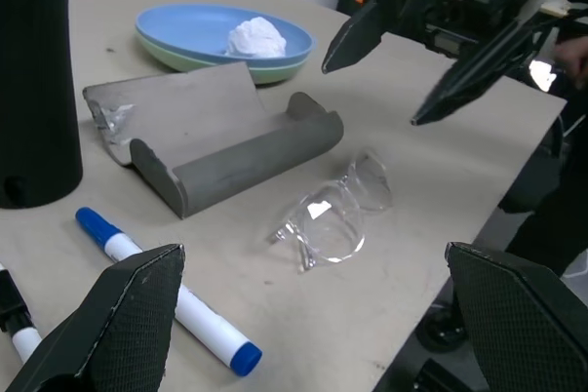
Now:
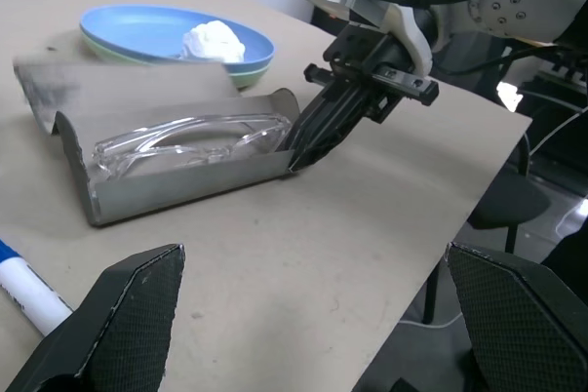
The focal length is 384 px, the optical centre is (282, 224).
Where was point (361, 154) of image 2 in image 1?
[399, 140]
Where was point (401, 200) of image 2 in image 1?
[438, 182]
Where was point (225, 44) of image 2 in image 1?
[268, 39]
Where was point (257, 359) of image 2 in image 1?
[322, 317]
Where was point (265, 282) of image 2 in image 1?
[323, 255]
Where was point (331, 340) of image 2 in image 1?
[382, 304]
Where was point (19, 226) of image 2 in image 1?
[114, 209]
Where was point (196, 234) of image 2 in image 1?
[259, 214]
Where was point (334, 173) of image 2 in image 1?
[376, 158]
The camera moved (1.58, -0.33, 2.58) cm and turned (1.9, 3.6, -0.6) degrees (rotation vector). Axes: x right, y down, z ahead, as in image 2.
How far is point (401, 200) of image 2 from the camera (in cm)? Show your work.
Match in image 1: (438, 182)
Lens distortion: small
Without the rotation = (438, 182) rotated by (-1.9, -3.6, 0.6) degrees = (410, 197)
Parallax in x = 410 − 401 = 9 px, too small to triangulate
Depth by eye ≈ 25.3 cm
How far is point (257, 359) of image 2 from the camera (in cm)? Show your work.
Match in image 1: (322, 317)
Lens distortion: small
Without the rotation = (322, 317) rotated by (-1.9, -3.6, 0.6) degrees = (297, 330)
Parallax in x = 297 − 257 = 40 px
Pixels from centre = 297 − 282 = 15 px
Depth = (focal length × move right − pixels from centre × move ahead) ÷ parallax = (384 × 1.58 − 15 × 2.58) ÷ 40 = (606.72 − 38.7) ÷ 40 = 568.02 ÷ 40 = 14.2 cm
